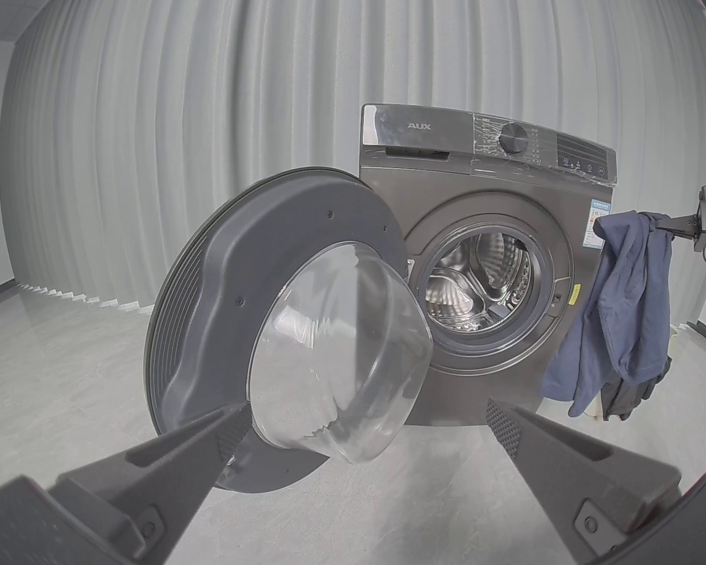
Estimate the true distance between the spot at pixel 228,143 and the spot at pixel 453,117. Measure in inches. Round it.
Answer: 35
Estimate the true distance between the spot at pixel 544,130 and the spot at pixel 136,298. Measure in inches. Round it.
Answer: 77
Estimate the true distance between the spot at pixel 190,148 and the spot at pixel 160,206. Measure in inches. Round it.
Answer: 13
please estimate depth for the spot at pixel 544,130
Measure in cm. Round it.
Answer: 38
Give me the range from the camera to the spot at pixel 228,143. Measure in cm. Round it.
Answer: 89
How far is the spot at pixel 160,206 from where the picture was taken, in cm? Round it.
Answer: 102
